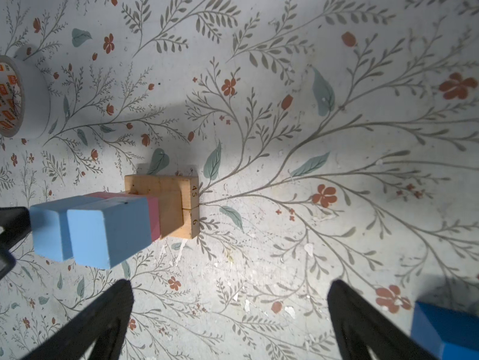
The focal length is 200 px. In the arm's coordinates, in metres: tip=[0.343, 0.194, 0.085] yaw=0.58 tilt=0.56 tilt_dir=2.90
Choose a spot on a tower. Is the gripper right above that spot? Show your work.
Tower: pixel (153, 211)
Where the gripper would land: (264, 236)
Error right in the picture ≈ -0.066 m
Error up in the picture ≈ 0.024 m
Picture right, in the arm's axes = (cos(yaw), sin(yaw)) = (cos(0.58), sin(0.58)) = (0.836, 0.548)
Picture up, in the arm's axes = (-sin(yaw), cos(yaw)) = (-0.548, 0.836)
Move = error right · picture right + error up · picture up = -0.066 · (0.836, 0.548) + 0.024 · (-0.548, 0.836) = (-0.068, -0.016) m
Goal = tip + move = (0.343, 0.194) + (-0.068, -0.016) = (0.275, 0.178) m
Distance to move = √((-0.068)² + (-0.016)²) = 0.070 m
Lined up (within 0.02 m)? 0.070 ≥ 0.02, so no
